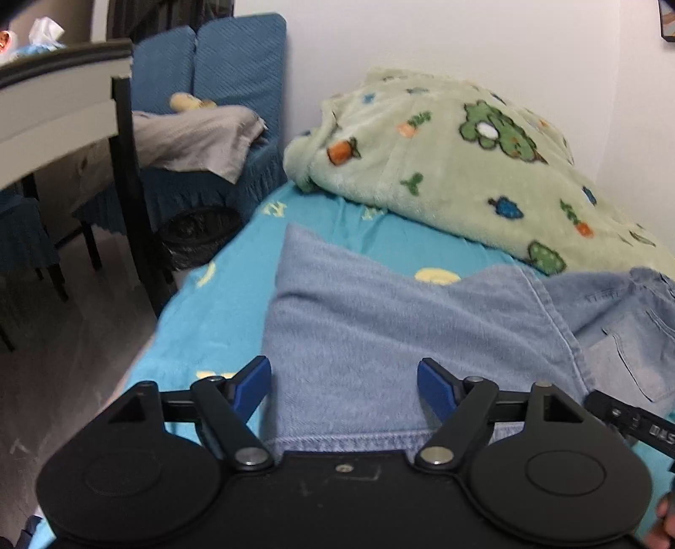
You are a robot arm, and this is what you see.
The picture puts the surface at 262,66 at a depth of eighty centimetres.
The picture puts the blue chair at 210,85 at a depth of eighty-three centimetres.
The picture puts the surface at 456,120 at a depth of forty-nine centimetres.
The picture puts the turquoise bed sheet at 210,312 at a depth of twenty-nine centimetres.
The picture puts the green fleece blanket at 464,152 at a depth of forty-six centimetres.
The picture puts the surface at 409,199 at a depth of forty-six centimetres.
